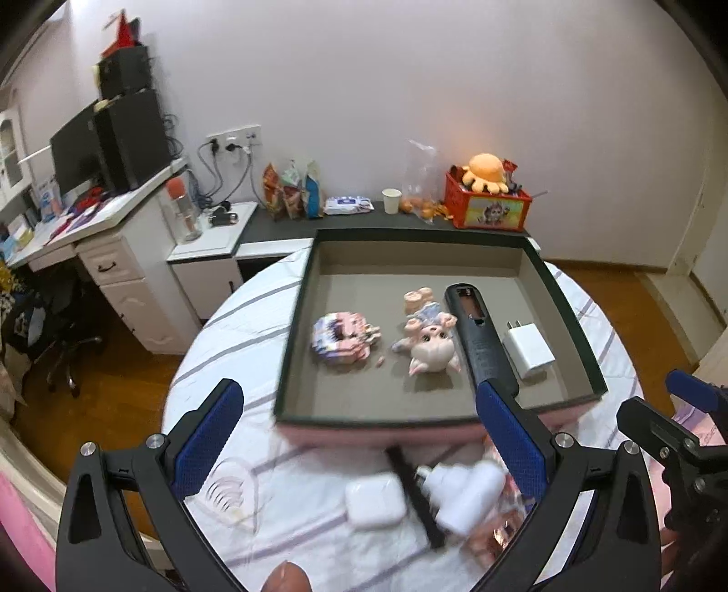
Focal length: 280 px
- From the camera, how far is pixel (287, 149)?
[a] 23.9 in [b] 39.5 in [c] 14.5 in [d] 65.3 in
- [b] 39.5 in
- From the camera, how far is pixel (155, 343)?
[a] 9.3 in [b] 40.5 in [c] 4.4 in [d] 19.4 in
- [b] 40.5 in
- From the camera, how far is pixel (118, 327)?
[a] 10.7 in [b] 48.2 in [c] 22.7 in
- [b] 48.2 in
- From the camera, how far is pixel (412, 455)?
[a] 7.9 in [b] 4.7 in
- [a] 7.9 in
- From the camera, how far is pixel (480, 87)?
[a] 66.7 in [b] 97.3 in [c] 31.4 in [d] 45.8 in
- [c] 31.4 in
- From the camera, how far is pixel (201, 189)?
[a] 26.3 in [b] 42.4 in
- [b] 42.4 in
